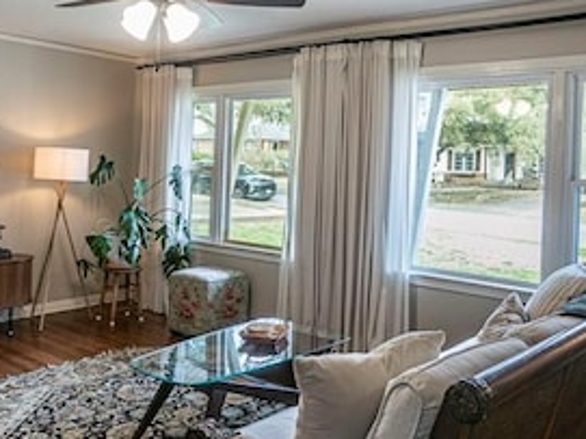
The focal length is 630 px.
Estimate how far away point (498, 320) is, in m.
2.71
